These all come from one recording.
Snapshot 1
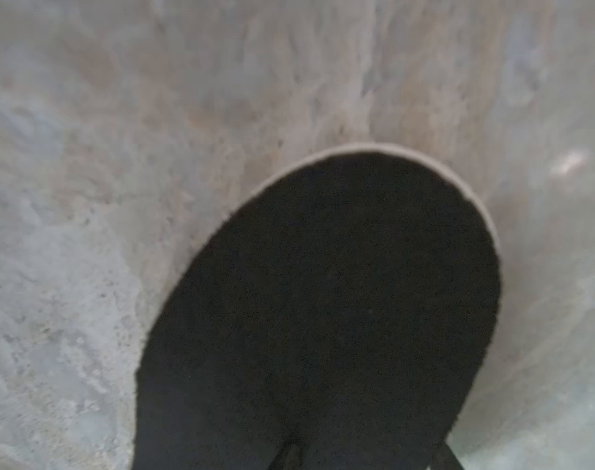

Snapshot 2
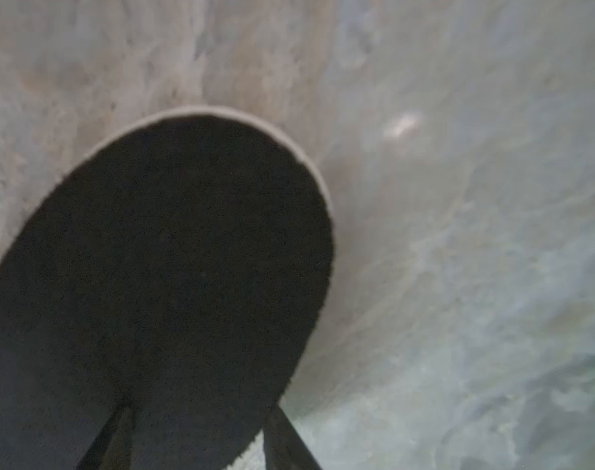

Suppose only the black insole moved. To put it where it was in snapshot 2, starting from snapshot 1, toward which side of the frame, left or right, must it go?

left

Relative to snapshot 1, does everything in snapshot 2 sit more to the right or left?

left

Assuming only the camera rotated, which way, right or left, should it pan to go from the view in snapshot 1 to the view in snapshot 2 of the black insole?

right

